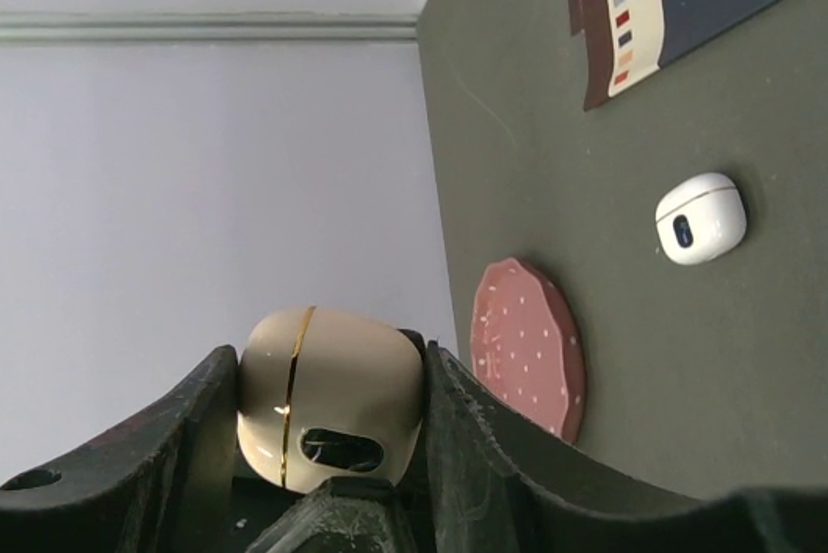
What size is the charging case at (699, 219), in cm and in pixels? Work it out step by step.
Actual size ≈ 4.7 cm
Endpoints: (659, 233), (742, 205)
Size in the image = sqrt((742 - 659)^2 + (233 - 205)^2) = 88 px
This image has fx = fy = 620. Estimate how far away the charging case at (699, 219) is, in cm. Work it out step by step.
Distance = focal length * actual size / size in the image = 620 * 4.7 / 88 = 33.1 cm
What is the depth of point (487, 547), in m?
0.08
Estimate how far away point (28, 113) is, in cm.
80.5
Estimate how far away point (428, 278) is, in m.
0.85
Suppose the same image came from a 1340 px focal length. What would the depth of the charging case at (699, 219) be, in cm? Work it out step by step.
Distance = focal length * actual size / size in the image = 1340 * 4.7 / 88 = 71.6 cm
